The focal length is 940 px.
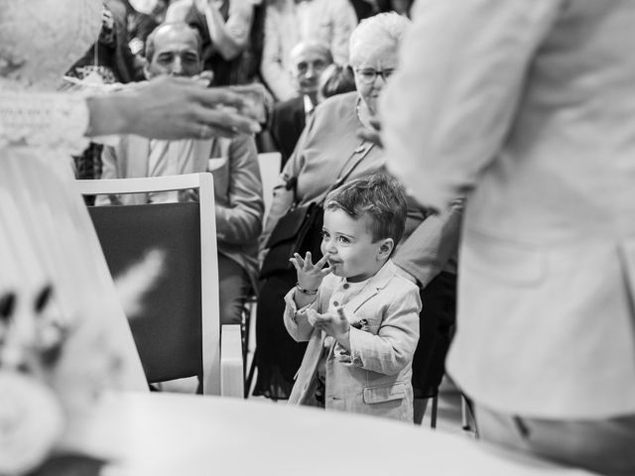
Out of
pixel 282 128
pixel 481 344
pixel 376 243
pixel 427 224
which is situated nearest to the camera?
pixel 481 344

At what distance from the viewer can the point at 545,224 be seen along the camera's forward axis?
1.09 m

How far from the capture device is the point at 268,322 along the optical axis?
2961mm

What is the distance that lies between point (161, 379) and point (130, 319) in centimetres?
17

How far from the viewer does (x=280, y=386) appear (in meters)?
2.91

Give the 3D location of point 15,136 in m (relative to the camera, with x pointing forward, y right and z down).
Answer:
(1.42, -0.45, -0.15)

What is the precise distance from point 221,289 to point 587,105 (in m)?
2.29

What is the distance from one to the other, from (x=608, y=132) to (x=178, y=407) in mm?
694

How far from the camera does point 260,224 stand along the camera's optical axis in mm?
3363

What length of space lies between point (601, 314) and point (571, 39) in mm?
317

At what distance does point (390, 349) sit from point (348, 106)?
1167mm

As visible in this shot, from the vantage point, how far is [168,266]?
91.4 inches

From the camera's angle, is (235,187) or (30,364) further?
(235,187)

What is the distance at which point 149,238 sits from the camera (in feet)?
7.77

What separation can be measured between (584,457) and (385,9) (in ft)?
14.5

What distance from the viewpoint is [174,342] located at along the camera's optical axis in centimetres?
234

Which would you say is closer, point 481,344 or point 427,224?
point 481,344

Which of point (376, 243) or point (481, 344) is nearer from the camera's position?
point (481, 344)

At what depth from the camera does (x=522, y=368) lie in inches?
43.5

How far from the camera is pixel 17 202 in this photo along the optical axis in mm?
1480

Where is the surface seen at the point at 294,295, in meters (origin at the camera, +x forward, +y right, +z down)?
(2.30, -0.06, 0.14)

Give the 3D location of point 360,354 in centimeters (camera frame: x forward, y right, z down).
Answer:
(208, 10, 26)

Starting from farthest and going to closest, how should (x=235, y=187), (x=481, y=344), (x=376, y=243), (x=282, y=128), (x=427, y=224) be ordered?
(x=282, y=128) > (x=235, y=187) > (x=427, y=224) > (x=376, y=243) > (x=481, y=344)
